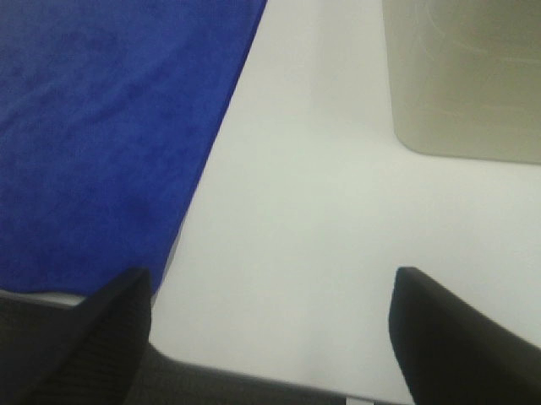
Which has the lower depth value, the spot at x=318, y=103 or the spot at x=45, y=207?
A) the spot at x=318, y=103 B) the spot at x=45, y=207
B) the spot at x=45, y=207
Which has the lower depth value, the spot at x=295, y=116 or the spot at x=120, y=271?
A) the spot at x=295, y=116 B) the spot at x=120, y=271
B) the spot at x=120, y=271
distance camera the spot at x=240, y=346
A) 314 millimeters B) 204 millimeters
A) 314 millimeters
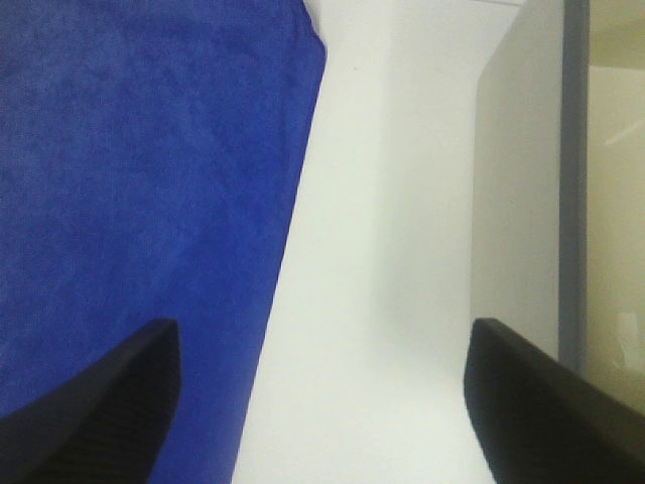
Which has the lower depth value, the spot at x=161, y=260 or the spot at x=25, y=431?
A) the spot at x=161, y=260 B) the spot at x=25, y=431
B) the spot at x=25, y=431
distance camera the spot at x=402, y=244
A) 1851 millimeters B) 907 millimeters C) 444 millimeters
C) 444 millimeters
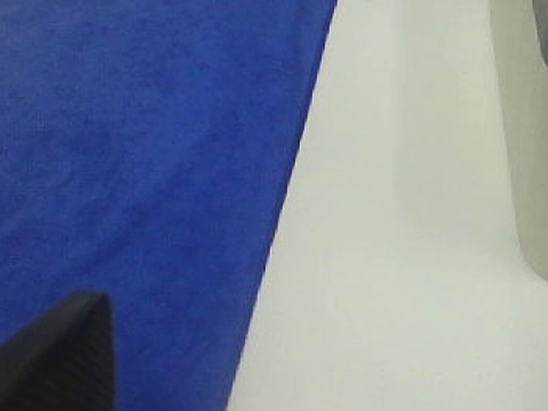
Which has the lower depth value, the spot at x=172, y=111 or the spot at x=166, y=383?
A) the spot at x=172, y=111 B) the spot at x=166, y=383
B) the spot at x=166, y=383
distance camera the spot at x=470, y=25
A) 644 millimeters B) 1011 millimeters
A) 644 millimeters
